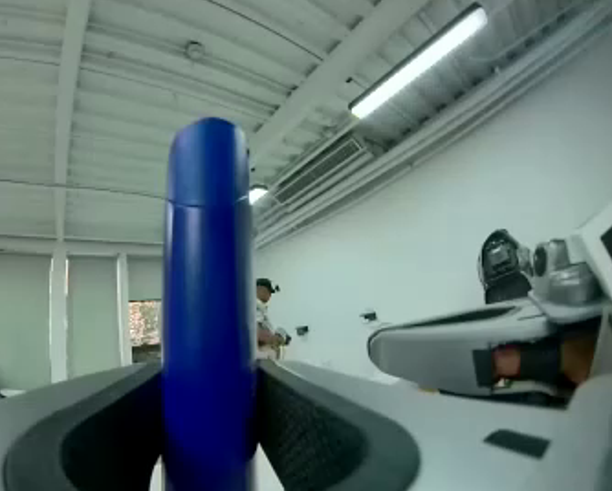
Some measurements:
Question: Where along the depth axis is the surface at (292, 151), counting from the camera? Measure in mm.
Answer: 2839 millimeters

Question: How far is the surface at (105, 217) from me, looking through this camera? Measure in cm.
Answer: 289.0 centimeters

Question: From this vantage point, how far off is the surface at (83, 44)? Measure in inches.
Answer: 40.3 inches

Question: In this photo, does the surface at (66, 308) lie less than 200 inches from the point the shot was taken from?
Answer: yes

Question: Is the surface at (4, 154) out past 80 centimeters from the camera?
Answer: yes

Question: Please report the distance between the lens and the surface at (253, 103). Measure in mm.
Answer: 2038 millimeters

